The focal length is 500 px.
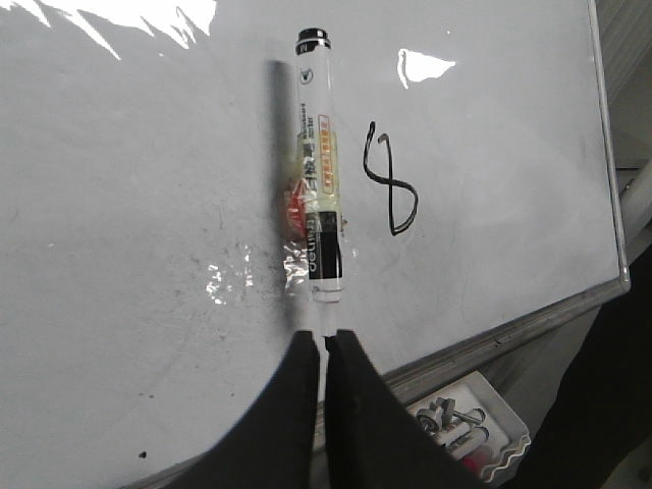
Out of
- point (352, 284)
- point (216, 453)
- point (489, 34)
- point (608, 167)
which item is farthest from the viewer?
point (608, 167)

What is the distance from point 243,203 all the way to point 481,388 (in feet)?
1.56

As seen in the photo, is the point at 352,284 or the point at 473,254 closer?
the point at 352,284

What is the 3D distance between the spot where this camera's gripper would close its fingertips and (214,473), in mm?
55

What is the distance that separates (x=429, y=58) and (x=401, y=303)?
0.510ft

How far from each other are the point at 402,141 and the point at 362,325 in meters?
0.11

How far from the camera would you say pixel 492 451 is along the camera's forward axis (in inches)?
19.69

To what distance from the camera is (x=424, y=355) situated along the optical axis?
0.932 ft

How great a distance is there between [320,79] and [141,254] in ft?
0.34

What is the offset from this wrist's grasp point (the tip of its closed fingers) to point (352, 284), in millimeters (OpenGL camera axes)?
(13, 3, -130)

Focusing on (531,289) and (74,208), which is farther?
(531,289)

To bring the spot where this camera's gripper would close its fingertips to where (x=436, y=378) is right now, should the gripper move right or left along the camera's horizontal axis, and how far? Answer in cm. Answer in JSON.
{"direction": "right", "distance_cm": 6.1}

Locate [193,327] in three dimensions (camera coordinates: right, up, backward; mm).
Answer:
(-47, -36, -177)

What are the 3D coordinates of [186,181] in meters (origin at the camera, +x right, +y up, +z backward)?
(-0.050, 0.015, -0.179)

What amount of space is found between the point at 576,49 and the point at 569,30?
2.3 cm

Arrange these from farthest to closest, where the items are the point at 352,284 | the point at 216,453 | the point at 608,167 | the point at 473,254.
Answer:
the point at 608,167
the point at 473,254
the point at 352,284
the point at 216,453

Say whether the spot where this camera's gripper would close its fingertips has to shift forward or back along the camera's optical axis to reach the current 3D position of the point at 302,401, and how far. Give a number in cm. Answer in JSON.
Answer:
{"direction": "back", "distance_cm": 3.5}

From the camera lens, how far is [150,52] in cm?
17.4

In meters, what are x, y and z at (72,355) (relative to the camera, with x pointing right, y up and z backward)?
(-0.075, -0.039, -0.150)

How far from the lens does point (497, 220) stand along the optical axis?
1.225 ft

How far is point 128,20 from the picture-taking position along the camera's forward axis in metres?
0.17

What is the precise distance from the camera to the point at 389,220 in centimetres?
27.2

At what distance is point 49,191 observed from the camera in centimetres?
14.7

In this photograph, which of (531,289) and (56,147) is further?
(531,289)

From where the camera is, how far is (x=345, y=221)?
240 millimetres

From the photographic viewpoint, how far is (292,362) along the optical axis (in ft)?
0.31

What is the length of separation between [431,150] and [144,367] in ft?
0.70
